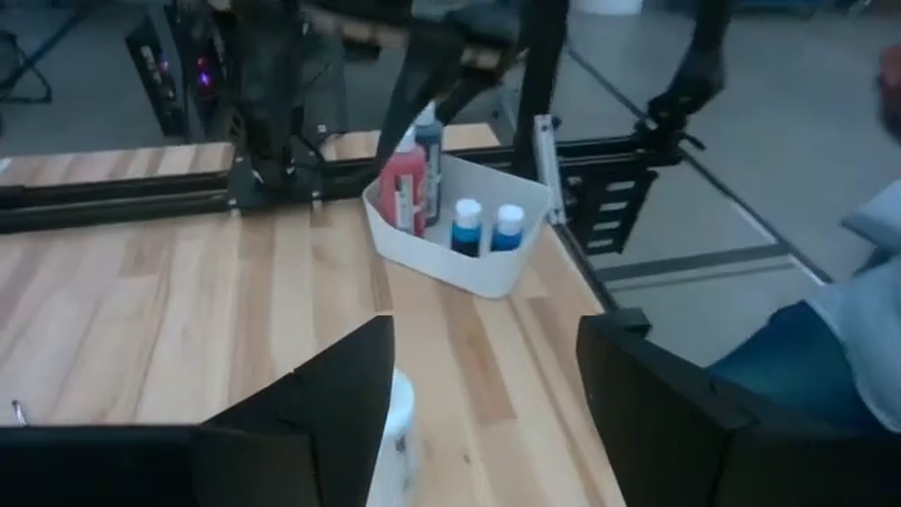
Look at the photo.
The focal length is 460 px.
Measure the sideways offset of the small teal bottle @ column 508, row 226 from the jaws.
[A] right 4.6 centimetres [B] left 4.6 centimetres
A
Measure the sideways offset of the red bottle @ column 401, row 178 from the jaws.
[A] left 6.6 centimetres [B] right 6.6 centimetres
A
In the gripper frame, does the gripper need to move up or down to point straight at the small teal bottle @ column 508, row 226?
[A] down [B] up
A
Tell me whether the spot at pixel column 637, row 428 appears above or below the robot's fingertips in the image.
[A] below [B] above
A
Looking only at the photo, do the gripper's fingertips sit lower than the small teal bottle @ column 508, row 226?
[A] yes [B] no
A
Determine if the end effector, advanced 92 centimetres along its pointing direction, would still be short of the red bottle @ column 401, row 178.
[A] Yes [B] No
B
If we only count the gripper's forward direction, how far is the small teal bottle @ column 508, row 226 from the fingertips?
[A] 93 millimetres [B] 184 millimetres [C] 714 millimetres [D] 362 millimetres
D
